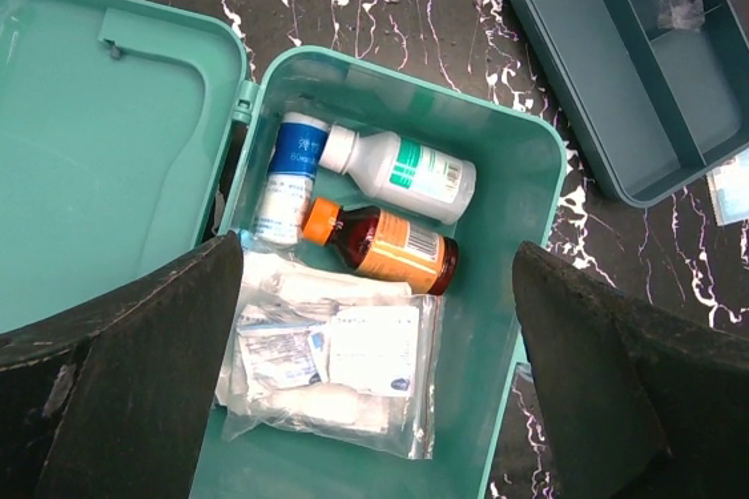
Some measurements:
Sliding the kit @ <531, 193> straight sideways out of the frame, which way is the longer trip, right or left?
Answer: Left.
If you extend the line from the kit @ <531, 193> through the white bottle @ <403, 169> beyond the white bottle @ <403, 169>, does it keep heading right or left horizontally?
Answer: Left.
In the camera view, does sliding the white bottle @ <403, 169> toward the blue-and-white tube @ <286, 177> mean moving it left or right?
Answer: Left.
